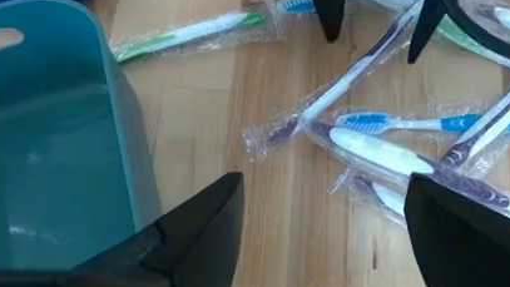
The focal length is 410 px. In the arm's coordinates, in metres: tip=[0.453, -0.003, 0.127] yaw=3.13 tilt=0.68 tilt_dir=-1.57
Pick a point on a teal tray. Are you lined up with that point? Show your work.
Teal tray: at (24, 132)
Going straight down, the gripper lands at: (308, 225)
Error right in the picture ≈ -0.178 m
Error up in the picture ≈ 0.057 m
Picture right, in the arm's axes = (cos(yaw), sin(yaw)) = (cos(3.13), sin(3.13)) = (-1.000, 0.012)
Picture up, in the arm's axes = (-sin(yaw), cos(yaw)) = (-0.012, -1.000)
Move = error right × picture right + error up × picture up = -0.178 × (-1.000, 0.012) + 0.057 × (-0.012, -1.000) = (0.177, -0.059) m
Goal = tip + move = (0.453, -0.003) + (0.177, -0.059) = (0.630, -0.062) m
Length of the move = √(0.177² + (-0.059)²) = 0.187 m
Lined up (within 0.02 m)? 0.187 ≥ 0.02, so no
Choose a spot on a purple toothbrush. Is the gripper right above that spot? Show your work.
Purple toothbrush: at (332, 93)
Going straight down, the gripper lands at: (308, 225)
Error right in the picture ≈ 0.016 m
Error up in the picture ≈ 0.079 m
Picture right, in the arm's axes = (cos(yaw), sin(yaw)) = (cos(3.13), sin(3.13)) = (-1.000, 0.012)
Picture up, in the arm's axes = (-sin(yaw), cos(yaw)) = (-0.012, -1.000)
Move = error right × picture right + error up × picture up = 0.016 × (-1.000, 0.012) + 0.079 × (-0.012, -1.000) = (-0.017, -0.079) m
Goal = tip + move = (0.453, -0.003) + (-0.017, -0.079) = (0.436, -0.082) m
Length of the move = √((-0.017)² + (-0.079)²) = 0.081 m
Lined up (within 0.02 m)? 0.081 ≥ 0.02, so no
